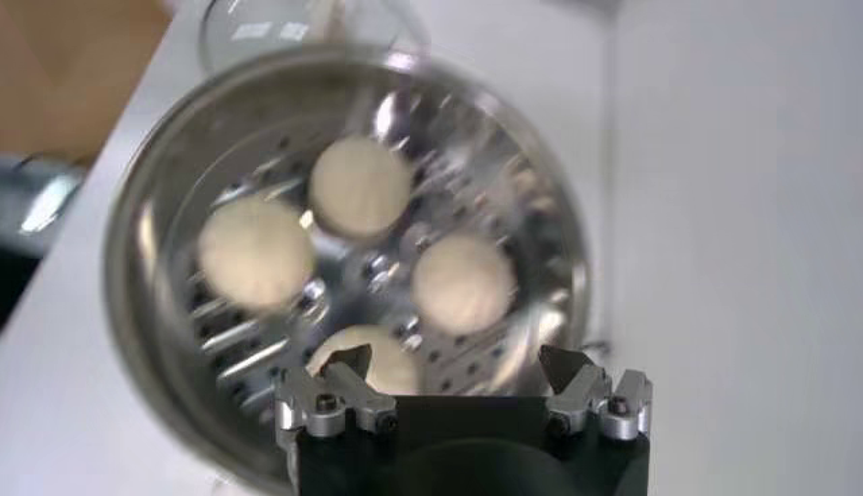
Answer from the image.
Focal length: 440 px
gripper aperture needed for the baozi at [463, 282]? I need it in cm. Roughly is fine. Return JSON. -> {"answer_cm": 8}
Estimate the real-world distance between the baozi at [463, 282] and the steamer at [159, 202]. I need it in cm. Roughly is fine. Return JSON. -> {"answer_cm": 20}
Checking: how far is the steamer at [159, 202] from my camera right now? I need it in cm. Roughly is fine. Return JSON. -> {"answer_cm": 28}
